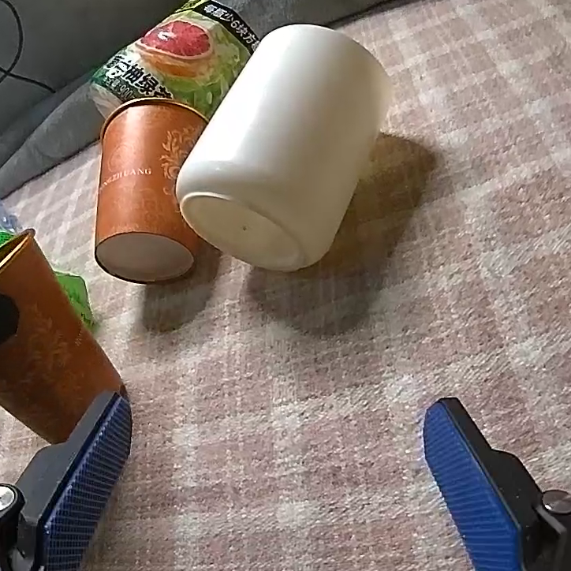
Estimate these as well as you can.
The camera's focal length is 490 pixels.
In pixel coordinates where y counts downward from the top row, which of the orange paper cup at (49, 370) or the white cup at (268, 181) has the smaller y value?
The white cup.
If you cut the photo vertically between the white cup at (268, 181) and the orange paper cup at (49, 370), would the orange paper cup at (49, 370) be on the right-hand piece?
No.
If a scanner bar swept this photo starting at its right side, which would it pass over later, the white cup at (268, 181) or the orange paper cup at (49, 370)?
The orange paper cup.
